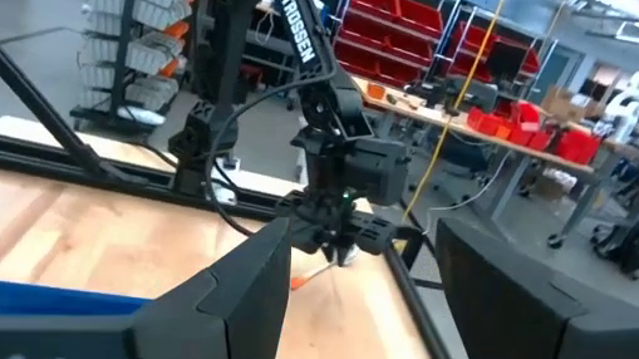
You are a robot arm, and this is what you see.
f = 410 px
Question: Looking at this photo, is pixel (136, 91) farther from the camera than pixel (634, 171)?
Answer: No.

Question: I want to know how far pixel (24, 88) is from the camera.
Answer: 1.8 feet, roughly.

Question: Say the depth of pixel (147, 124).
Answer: Around 8.9 feet.

